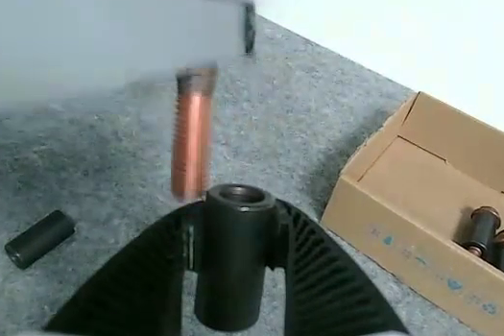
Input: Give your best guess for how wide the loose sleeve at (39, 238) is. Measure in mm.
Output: From the image, the width of the loose sleeve at (39, 238) is estimated at 18 millimetres.
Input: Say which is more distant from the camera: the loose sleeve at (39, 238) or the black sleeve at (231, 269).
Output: As for the loose sleeve at (39, 238) and the black sleeve at (231, 269), the farther away is the loose sleeve.
